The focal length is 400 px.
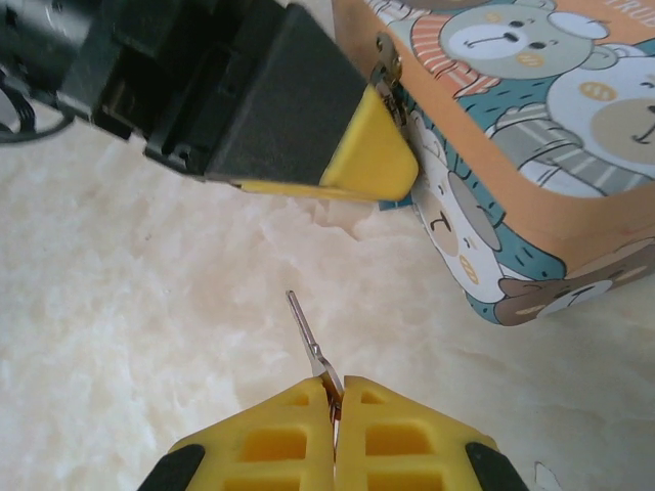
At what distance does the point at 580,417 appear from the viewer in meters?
0.151

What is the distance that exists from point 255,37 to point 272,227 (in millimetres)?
141

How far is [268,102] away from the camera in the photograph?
0.126 meters

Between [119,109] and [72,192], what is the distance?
1.060 feet

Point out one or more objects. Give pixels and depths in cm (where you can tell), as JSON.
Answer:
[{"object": "key", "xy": [307, 332]}, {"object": "tin", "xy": [532, 153], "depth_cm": 9.8}]

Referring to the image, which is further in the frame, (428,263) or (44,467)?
(44,467)

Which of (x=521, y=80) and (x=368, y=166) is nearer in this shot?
(x=521, y=80)

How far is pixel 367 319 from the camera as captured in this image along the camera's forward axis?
203mm

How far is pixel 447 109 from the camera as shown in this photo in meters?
0.120

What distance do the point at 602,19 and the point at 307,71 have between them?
100mm

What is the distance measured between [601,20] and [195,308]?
23.8cm

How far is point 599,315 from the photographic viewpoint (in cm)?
16.4

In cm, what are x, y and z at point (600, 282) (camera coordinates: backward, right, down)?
(-13.8, 9.4, 1.1)

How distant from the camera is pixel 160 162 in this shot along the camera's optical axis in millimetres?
136

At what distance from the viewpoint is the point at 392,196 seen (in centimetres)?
15.2

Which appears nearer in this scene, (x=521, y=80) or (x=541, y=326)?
(x=521, y=80)

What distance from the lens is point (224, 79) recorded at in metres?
0.127

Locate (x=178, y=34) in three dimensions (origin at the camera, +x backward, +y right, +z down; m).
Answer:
(-0.107, -0.040, -0.058)
